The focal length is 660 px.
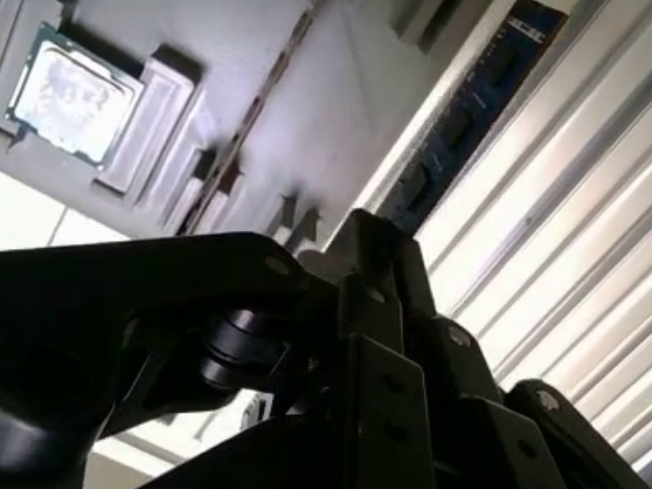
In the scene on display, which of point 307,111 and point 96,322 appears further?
point 307,111

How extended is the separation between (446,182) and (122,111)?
5.21 inches

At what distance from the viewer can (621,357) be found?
0.297 m

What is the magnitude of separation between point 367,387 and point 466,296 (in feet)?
0.673

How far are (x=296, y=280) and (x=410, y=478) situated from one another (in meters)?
0.043

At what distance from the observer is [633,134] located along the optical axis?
0.820ft

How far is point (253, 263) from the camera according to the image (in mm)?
108

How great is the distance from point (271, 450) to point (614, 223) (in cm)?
22.7

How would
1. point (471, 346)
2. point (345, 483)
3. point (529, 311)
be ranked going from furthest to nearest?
1. point (529, 311)
2. point (471, 346)
3. point (345, 483)

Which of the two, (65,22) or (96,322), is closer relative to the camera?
(96,322)

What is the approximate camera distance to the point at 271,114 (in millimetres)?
242

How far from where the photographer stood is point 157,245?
0.100 meters

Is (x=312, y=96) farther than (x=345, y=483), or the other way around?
(x=312, y=96)

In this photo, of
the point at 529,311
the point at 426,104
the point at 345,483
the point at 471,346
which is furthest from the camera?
the point at 529,311

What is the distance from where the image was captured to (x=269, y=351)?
0.106 m

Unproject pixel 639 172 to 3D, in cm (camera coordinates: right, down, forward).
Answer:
(12.4, -2.8, 25.7)

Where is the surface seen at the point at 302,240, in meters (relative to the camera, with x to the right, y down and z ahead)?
(-0.009, -0.001, 0.247)

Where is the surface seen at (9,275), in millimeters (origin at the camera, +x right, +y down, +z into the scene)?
(-39, 4, 81)

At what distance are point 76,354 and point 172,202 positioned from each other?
0.596ft

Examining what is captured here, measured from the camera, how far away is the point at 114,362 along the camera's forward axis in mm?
77

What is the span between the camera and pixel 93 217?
262 millimetres

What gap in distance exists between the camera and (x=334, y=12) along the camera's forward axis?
0.226 meters

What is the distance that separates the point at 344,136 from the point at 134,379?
0.168 m
